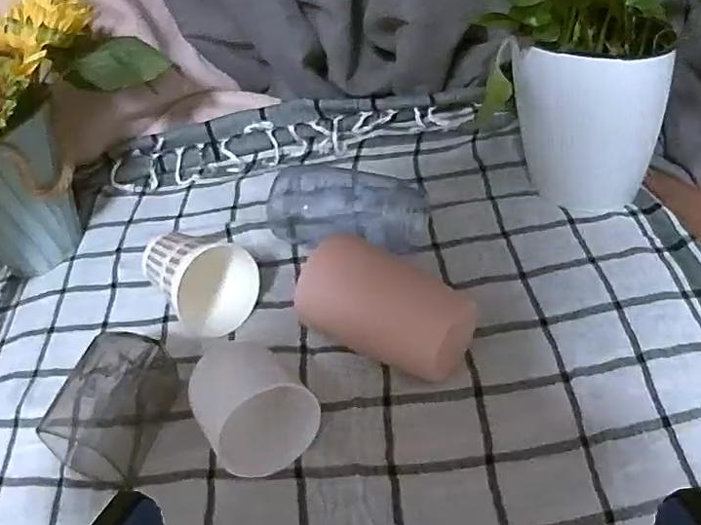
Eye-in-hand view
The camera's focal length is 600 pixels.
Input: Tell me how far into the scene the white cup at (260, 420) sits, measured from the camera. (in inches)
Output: 13.5 in.
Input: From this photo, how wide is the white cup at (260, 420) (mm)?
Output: 84 mm.
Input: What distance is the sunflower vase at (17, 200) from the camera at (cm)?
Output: 46.9 cm.
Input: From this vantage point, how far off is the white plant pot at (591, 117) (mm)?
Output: 436 mm.
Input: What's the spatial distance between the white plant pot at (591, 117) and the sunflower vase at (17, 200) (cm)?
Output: 51.2 cm.
